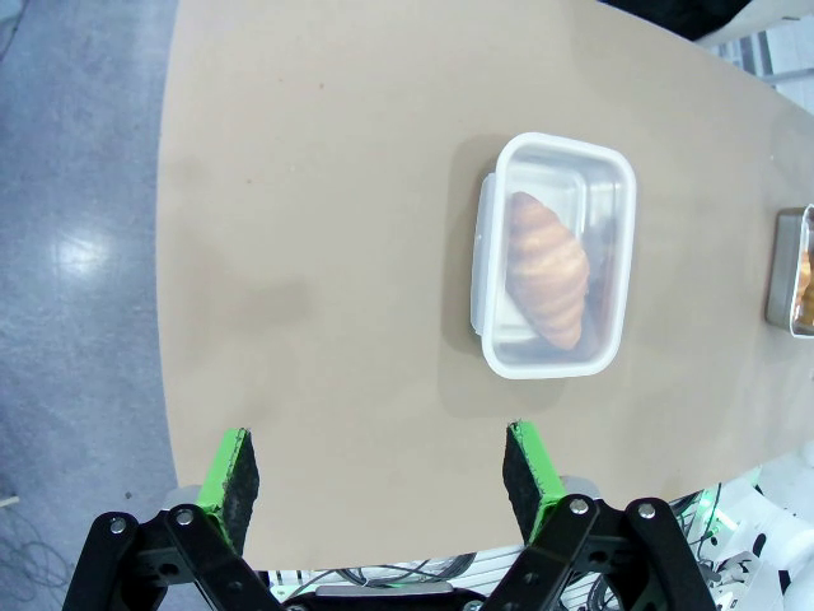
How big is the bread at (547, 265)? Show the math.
Real span ≈ 12.2 cm
Endpoints: (545, 339), (550, 210)
Apparent span = √((550 − 545)² + (339 − 210)²) = 129 px
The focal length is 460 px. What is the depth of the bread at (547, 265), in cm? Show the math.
Depth = focal length × real span ÷ apparent span = 460 × 12.2 ÷ 129 = 43.5 cm
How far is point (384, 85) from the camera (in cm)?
35.4
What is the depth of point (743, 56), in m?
1.412
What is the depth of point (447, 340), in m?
0.410
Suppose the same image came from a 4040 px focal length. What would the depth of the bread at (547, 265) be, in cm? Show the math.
Depth = focal length × real span ÷ apparent span = 4040 × 12.2 ÷ 129 = 382.1 cm
